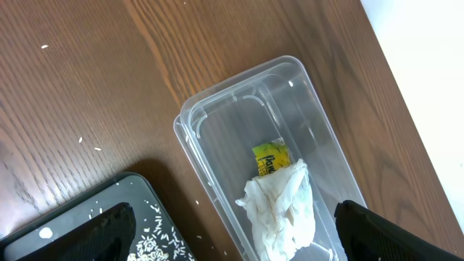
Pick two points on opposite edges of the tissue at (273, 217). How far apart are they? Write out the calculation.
Actual size ≈ 8.6 cm
Edges: (252, 226), (311, 202)
Size in pixels = √((311 - 252)² + (226 - 202)²) = 64 px
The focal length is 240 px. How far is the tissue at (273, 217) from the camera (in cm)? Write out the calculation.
Distance = focal length × actual size / size in pixels = 240 × 8.6 / 64 = 32.2 cm
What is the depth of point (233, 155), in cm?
32.5
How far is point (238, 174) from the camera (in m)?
0.33
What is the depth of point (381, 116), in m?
0.40
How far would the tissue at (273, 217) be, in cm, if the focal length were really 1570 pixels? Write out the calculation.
Distance = focal length × actual size / size in pixels = 1570 × 8.6 / 64 = 211.0 cm
